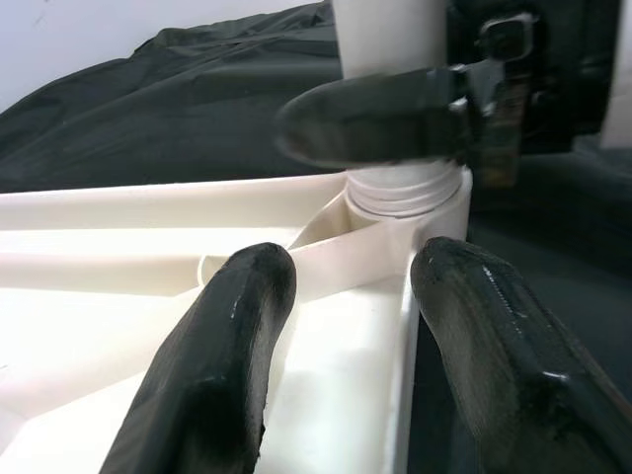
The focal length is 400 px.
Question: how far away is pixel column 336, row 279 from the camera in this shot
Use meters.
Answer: Maybe 0.155 m.

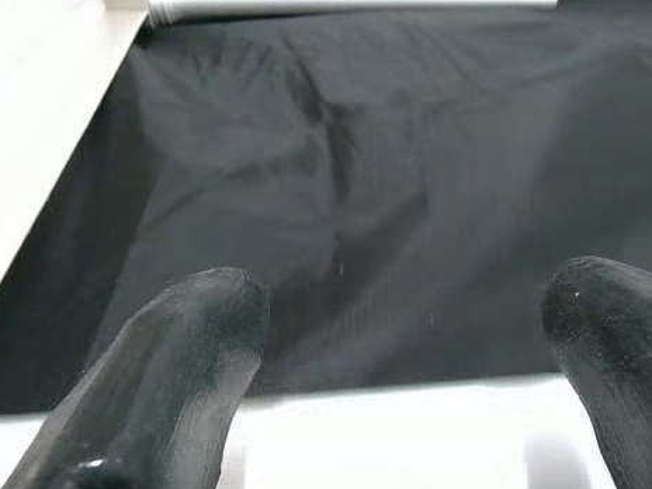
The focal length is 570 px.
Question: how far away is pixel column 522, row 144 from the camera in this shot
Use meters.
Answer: Maybe 0.291 m.

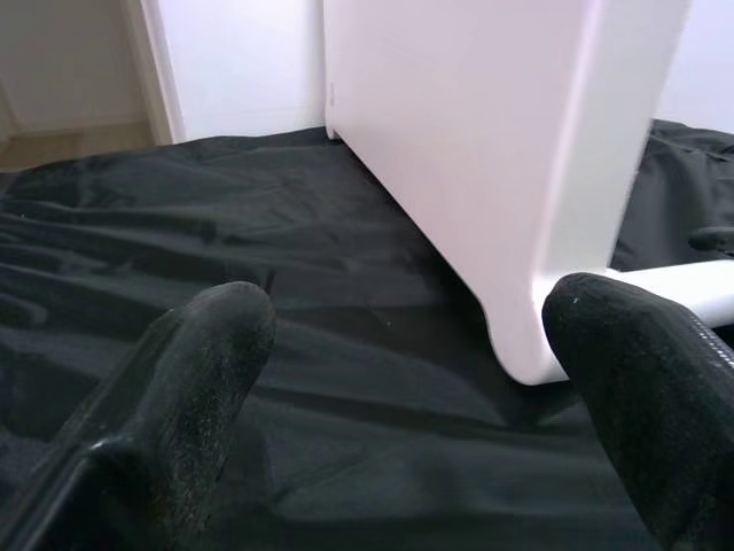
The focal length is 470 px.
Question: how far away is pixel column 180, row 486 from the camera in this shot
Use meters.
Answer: Maybe 0.065 m.

